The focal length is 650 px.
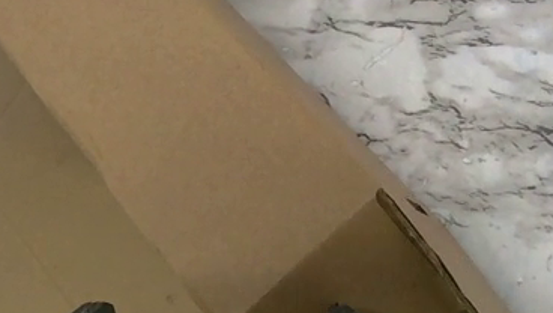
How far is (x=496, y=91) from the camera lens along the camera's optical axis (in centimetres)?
22.7

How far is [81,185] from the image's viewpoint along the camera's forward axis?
11.29 inches

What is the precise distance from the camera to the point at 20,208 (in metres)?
0.299

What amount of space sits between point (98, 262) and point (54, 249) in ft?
0.082

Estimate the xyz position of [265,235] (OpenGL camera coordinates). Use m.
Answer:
(-0.003, -0.018, -0.146)

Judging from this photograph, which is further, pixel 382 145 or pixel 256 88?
pixel 382 145

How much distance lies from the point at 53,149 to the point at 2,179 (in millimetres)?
34

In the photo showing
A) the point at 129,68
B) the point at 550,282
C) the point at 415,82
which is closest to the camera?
the point at 129,68

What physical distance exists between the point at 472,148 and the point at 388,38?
0.050 meters

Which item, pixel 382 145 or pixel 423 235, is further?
pixel 382 145

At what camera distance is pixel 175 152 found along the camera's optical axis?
15.8cm

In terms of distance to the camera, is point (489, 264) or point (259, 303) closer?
point (259, 303)

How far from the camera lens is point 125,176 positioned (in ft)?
0.524

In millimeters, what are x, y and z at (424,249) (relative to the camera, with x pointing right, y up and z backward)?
(33, -21, -147)

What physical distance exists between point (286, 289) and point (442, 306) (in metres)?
0.041

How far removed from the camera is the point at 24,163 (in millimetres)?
300

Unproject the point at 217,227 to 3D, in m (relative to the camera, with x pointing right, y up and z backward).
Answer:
(-0.014, -0.017, -0.150)

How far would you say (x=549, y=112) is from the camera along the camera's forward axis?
22.0cm

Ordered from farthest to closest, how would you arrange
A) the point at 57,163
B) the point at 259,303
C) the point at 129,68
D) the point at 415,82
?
the point at 57,163
the point at 415,82
the point at 129,68
the point at 259,303

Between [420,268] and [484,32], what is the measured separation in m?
0.110

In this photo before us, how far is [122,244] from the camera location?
0.276 m

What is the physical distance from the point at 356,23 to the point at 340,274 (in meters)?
0.126

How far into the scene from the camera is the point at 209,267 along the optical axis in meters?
0.148
